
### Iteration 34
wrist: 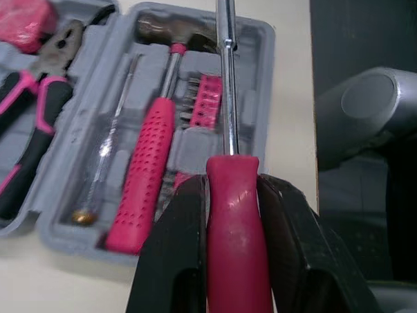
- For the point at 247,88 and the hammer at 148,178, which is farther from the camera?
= point at 247,88
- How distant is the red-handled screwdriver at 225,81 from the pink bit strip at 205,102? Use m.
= 0.071

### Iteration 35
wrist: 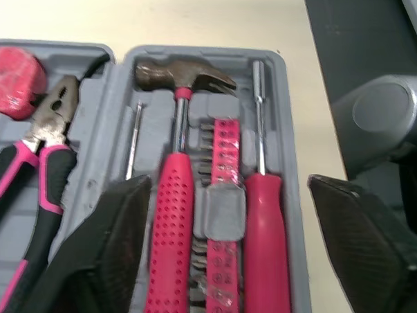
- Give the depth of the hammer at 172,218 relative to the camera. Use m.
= 0.152
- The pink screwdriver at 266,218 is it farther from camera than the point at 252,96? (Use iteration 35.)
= No.
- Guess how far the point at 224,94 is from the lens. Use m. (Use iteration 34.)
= 0.115
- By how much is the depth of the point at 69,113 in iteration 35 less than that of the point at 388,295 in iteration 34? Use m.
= 0.051
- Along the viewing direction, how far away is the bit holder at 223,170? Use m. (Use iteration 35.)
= 0.165
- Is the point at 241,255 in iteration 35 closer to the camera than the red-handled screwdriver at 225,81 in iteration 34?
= No.
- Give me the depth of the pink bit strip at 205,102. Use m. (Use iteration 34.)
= 0.187
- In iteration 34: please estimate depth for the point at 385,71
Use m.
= 0.298
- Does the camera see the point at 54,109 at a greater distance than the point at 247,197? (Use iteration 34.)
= Yes.
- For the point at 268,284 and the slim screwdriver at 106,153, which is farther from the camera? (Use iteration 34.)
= slim screwdriver at 106,153
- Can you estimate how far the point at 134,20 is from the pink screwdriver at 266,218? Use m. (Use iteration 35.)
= 0.208
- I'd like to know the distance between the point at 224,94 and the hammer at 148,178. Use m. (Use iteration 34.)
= 0.074
